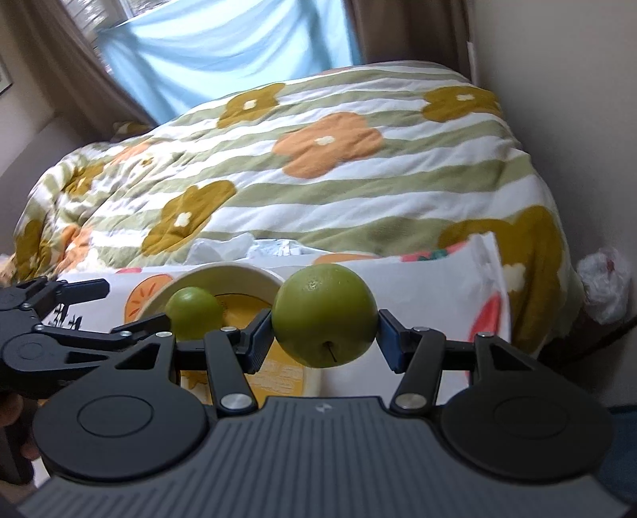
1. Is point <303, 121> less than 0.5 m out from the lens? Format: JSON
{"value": false}
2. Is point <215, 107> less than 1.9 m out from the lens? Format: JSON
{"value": true}
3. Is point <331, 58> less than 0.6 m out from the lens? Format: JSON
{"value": false}
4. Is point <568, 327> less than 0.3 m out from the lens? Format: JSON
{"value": false}
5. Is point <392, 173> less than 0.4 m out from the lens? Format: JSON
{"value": false}
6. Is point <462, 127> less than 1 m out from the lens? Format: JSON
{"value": true}
